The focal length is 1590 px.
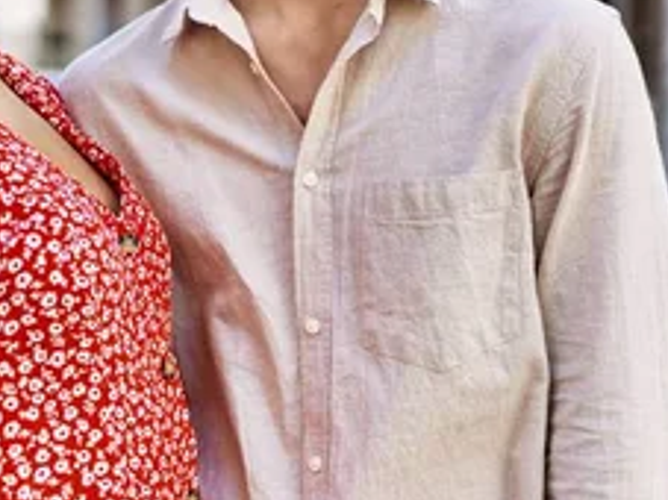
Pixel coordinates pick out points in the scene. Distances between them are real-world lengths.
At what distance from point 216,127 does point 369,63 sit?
18 cm

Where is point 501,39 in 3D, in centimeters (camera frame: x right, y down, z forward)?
(17, -21, 158)

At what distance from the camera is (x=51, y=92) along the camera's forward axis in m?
1.78

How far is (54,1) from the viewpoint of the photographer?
87.0 ft

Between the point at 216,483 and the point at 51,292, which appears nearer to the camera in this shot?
the point at 51,292

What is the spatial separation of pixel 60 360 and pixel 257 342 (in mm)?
246

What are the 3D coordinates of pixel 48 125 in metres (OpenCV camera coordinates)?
(-0.30, -0.13, 1.68)

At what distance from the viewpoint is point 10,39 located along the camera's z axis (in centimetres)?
2824

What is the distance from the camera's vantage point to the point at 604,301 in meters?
1.53

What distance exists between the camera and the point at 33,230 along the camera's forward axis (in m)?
1.42

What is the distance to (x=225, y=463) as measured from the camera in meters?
1.67

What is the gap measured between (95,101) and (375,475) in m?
0.53

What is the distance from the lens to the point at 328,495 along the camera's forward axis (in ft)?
5.21

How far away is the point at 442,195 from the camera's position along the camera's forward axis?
5.10ft

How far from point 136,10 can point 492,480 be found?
2158cm

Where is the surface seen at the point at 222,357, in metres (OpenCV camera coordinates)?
(-0.11, 0.11, 1.64)

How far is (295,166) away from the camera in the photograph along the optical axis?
1.60 m

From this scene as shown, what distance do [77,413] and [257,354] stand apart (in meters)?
0.23

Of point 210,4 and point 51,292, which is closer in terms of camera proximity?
point 51,292

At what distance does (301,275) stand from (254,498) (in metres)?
0.23
